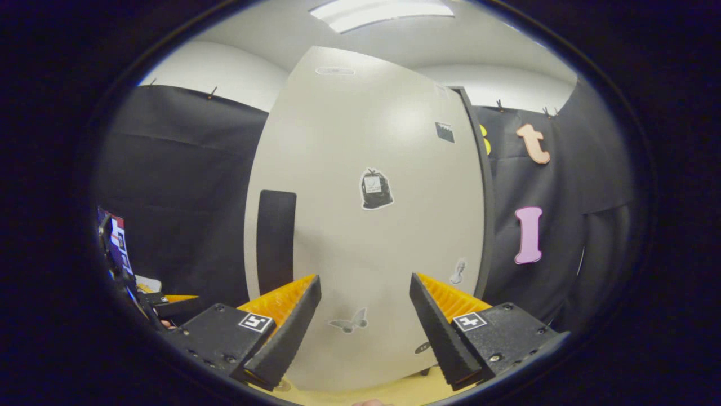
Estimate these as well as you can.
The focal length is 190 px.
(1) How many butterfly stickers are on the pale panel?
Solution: There is one butterfly sticker.
(2) What depth does the camera see the spot at <366, 225> at?
Solution: 203mm
(3) So how far away from us is the point at <349, 287> in this picture?
Solution: 189mm
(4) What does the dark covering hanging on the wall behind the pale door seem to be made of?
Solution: It seems to be made of black fabric.
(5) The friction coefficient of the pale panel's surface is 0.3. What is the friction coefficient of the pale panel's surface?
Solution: It is 0.3.
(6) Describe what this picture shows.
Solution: A fisheye view shows a gripper with two black and orange fingers in front of a pale door or panel decorated with stickers, with black cloth and colorful letters behind it.
